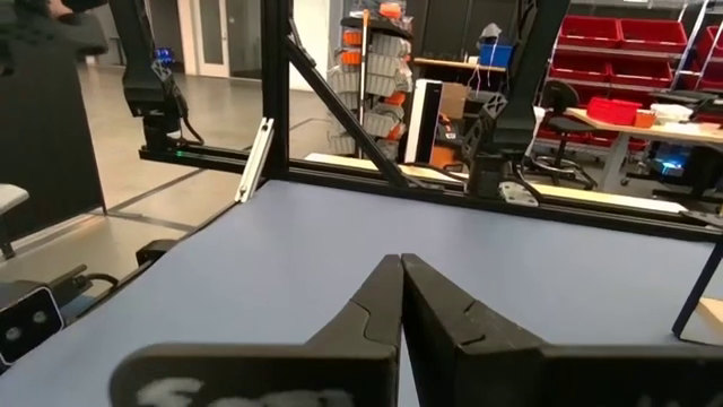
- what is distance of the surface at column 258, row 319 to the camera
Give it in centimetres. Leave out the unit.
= 32
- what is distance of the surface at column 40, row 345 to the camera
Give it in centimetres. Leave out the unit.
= 27
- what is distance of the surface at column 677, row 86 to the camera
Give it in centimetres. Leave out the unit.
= 307
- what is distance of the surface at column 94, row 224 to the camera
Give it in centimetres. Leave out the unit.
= 203
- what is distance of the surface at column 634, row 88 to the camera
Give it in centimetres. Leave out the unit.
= 295
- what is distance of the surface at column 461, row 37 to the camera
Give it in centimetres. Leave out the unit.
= 330
